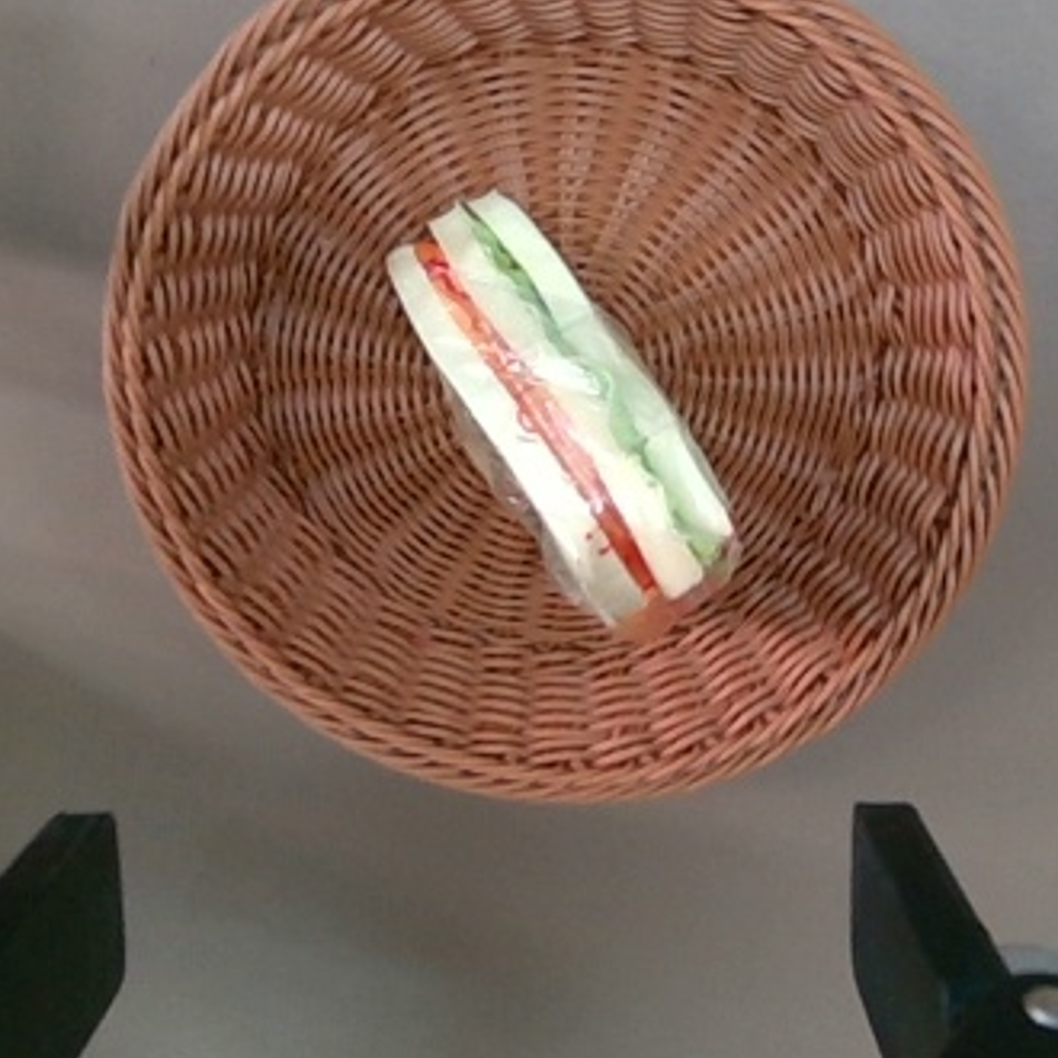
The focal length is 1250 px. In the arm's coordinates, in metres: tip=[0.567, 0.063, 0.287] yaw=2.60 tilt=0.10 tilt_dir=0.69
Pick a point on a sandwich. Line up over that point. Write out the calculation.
Sandwich: pixel (556, 411)
Spot straight below the gripper: (548, 363)
Gap right in the picture ≈ 0.003 m
Gap up in the picture ≈ -0.012 m
Picture right, in the arm's axes = (cos(yaw), sin(yaw)) = (cos(2.60), sin(2.60)) = (-0.857, 0.516)
Picture up, in the arm's axes = (-sin(yaw), cos(yaw)) = (-0.516, -0.857)
Move = gap right · picture right + gap up · picture up = 0.003 · (-0.857, 0.516) + (-0.012) · (-0.516, -0.857) = (0.004, 0.012) m
New position = tip + move = (0.567, 0.063) + (0.004, 0.012) = (0.571, 0.075) m
Length of the move = √(0.004² + 0.012²) = 0.013 m
Lined up before the move (within 0.02 m)? 0.013 < 0.02, so yes
